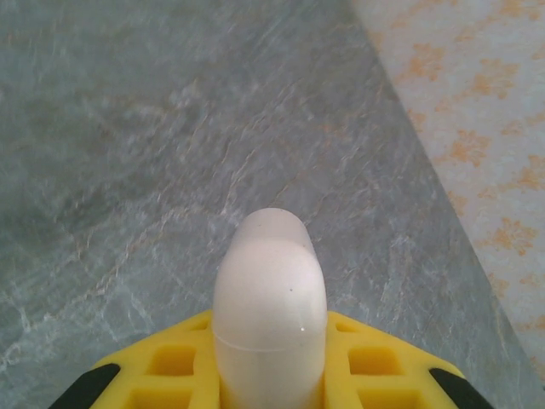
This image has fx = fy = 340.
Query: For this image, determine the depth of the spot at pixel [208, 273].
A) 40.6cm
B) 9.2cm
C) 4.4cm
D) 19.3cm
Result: D)
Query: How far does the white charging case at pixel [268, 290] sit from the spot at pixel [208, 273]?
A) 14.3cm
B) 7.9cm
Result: A)
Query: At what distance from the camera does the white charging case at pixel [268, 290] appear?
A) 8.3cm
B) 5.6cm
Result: B)
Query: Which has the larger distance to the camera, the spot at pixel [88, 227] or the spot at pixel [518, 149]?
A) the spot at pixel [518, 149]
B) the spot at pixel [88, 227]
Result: A)
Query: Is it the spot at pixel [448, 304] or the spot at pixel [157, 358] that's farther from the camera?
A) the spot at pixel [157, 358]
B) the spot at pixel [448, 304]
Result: B)
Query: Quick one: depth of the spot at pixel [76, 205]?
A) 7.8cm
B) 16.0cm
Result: B)
